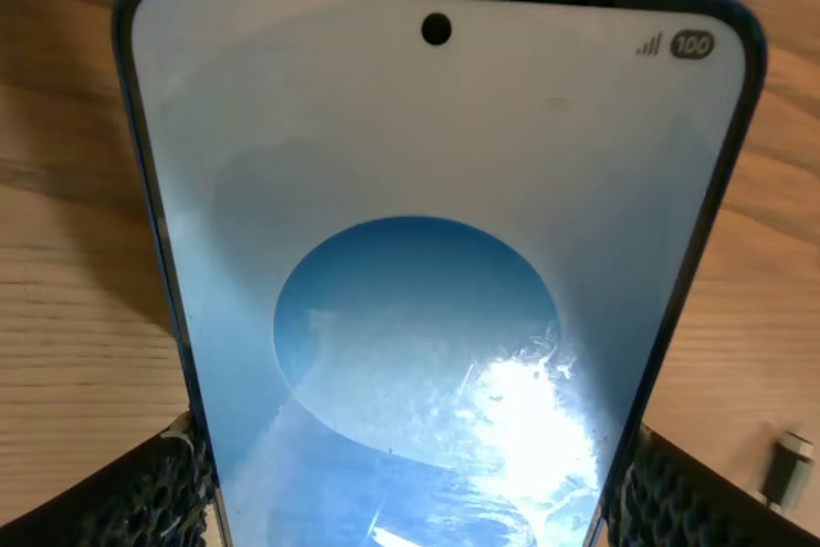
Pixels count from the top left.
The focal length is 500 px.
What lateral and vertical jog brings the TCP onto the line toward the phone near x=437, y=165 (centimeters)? Right 0cm / up 6cm
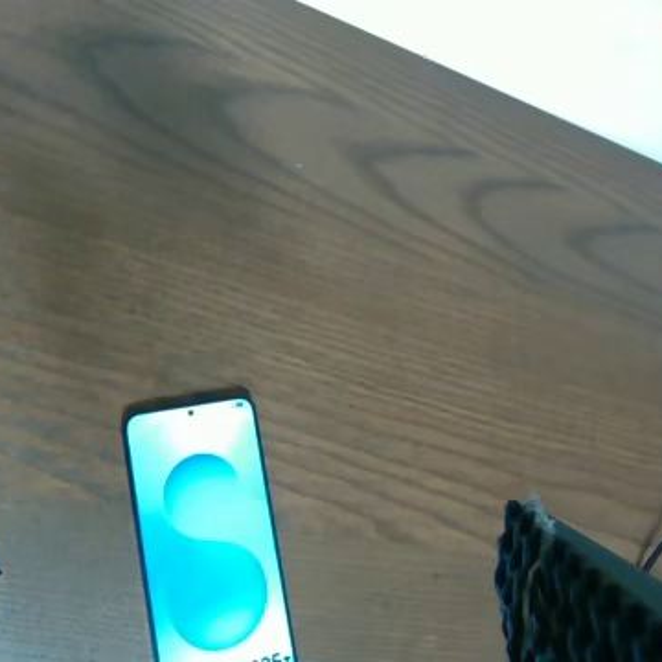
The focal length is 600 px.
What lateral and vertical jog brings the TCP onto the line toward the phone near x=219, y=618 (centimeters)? Left 2cm / down 20cm
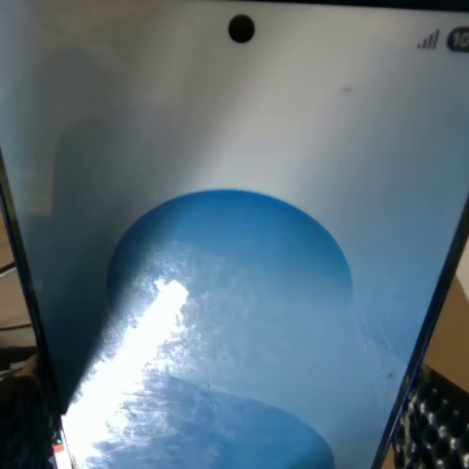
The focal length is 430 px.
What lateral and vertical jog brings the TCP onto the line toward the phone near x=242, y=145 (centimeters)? Right 0cm / up 6cm
